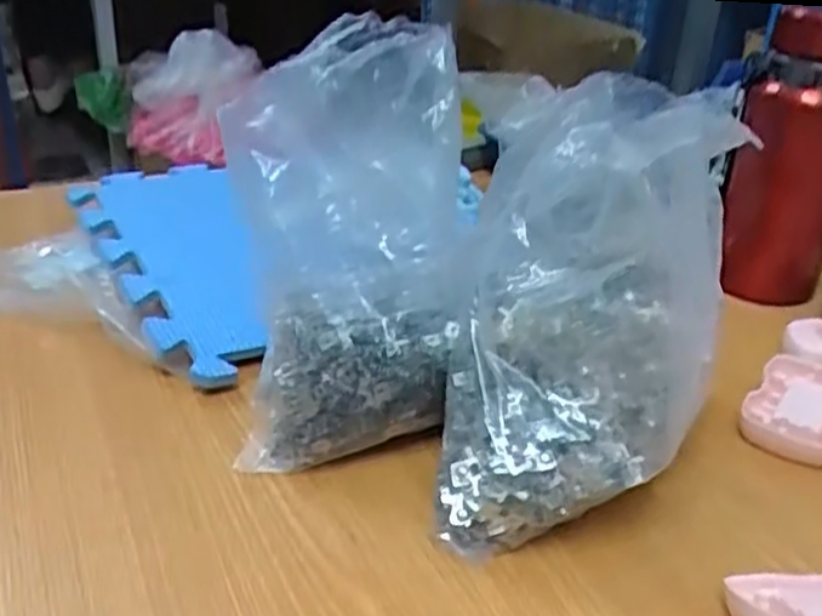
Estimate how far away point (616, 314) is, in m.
0.336
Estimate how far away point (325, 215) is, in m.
0.380
